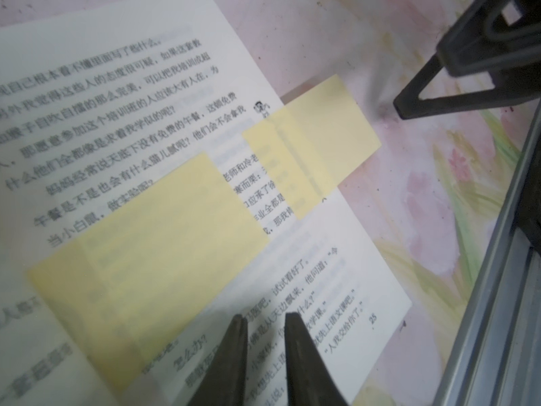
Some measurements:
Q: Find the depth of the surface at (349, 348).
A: 0.123 m
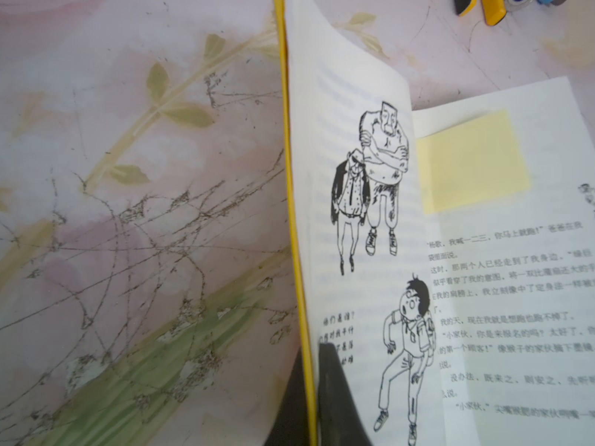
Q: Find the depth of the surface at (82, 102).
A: 0.156 m
